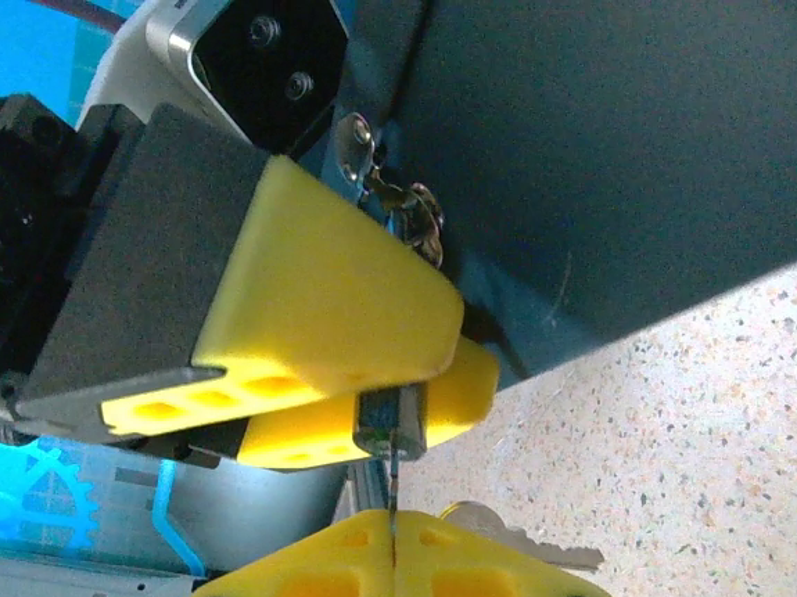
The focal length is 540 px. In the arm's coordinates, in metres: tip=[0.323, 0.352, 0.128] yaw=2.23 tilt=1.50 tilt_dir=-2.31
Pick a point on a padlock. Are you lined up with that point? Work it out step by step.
Padlock: at (388, 420)
Where the gripper would land, going straight down: right of the picture
Offset right in the picture: about 0.011 m (measured parallel to the ground, though from here the point appears left of the landing spot)
Offset up in the picture: about 0.016 m
Picture right, in the arm's axes = (cos(yaw), sin(yaw)) = (cos(2.23), sin(2.23)) = (-0.612, 0.790)
Picture up, in the arm's axes = (-sin(yaw), cos(yaw)) = (-0.790, -0.612)
Move = offset right * picture right + offset up * picture up = 0.011 * (-0.612, 0.790) + 0.016 * (-0.790, -0.612) = (-0.019, -0.001) m
Target = tip + move = (0.323, 0.352) + (-0.019, -0.001) = (0.304, 0.351) m
Distance to move = sqrt((-0.019)^2 + (-0.001)^2) = 0.019 m
Lined up (within 0.02 m)? 0.019 < 0.02, so yes
